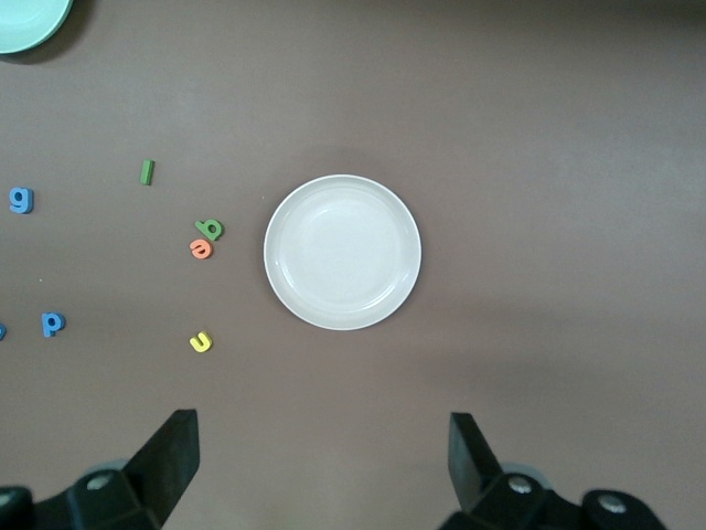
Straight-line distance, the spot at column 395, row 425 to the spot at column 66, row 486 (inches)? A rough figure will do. roughly 19 in
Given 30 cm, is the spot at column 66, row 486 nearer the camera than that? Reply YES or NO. NO
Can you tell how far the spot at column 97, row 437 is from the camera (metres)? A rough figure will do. roughly 0.61 m
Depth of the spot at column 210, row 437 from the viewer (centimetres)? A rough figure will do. roughly 61 cm
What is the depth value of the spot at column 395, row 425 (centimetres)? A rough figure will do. roughly 60 cm
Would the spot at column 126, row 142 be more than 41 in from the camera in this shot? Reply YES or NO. NO
